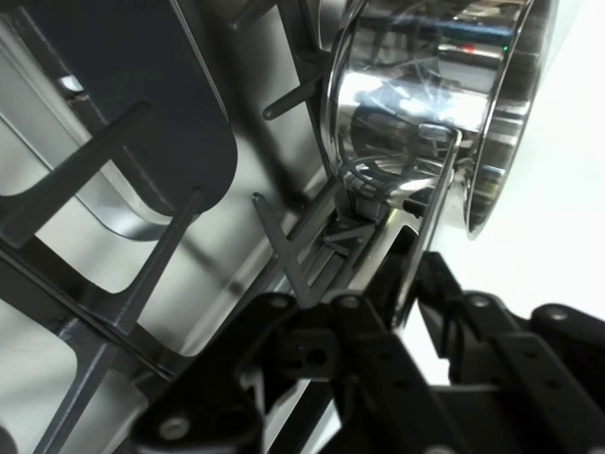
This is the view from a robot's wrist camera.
[request] From the surface at (408, 432), how far is the surface at (46, 78)?
A. 217 millimetres
B. 124 millimetres
C. 71 millimetres
D. 41 millimetres
[reply] A
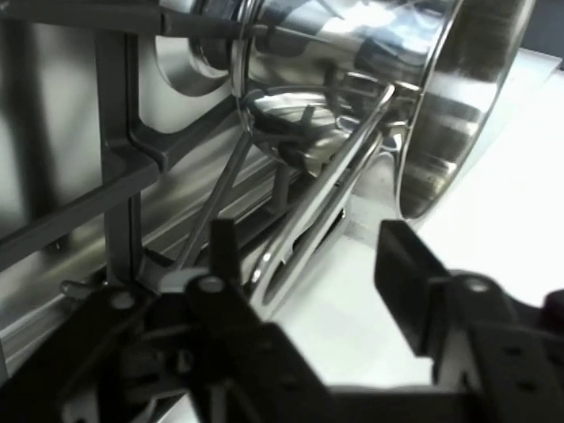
[request] From the surface at (306, 93), how far is the silver pot at (354, 17)?
A. 40 millimetres
B. 24 millimetres
[reply] A
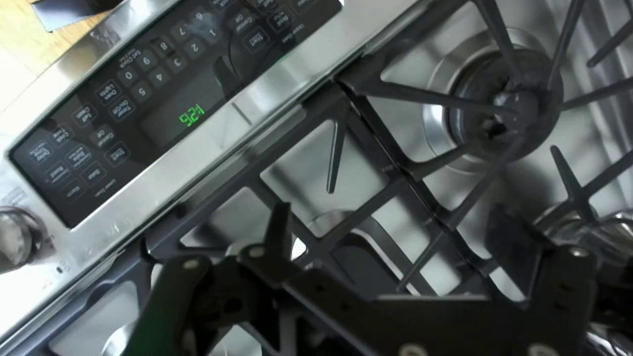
[request] From the hob at (395, 91), how far is the surface at (239, 44)?
A. 63 millimetres
B. 285 millimetres
C. 134 millimetres
[reply] C
